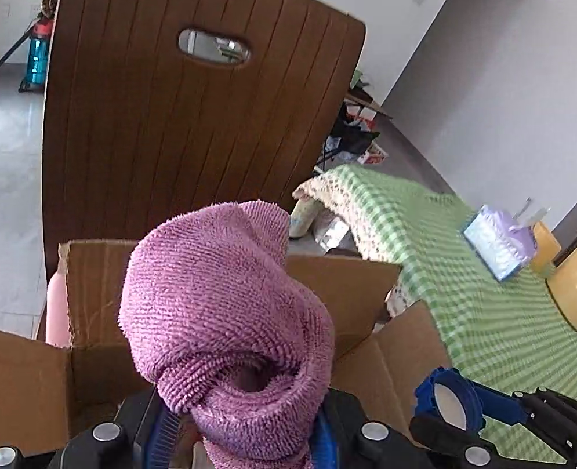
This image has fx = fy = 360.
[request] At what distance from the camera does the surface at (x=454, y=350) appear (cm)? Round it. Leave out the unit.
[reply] 28
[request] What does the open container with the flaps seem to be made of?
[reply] It seems to be made of plain brown cardboard.
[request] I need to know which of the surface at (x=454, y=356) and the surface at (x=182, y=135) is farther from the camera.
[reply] surface at (x=182, y=135)
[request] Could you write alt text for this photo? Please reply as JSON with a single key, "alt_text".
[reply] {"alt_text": "A gripper holds a bunched pinkish-purple cloth above an open box, beside a table with a green patterned cover."}
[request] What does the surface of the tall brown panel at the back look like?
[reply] It has dark lines running down it, like a row of narrow planks or slats.
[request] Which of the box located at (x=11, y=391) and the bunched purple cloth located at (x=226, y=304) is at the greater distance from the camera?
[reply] box
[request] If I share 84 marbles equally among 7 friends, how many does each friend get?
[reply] Each friend gets 12 marbles.
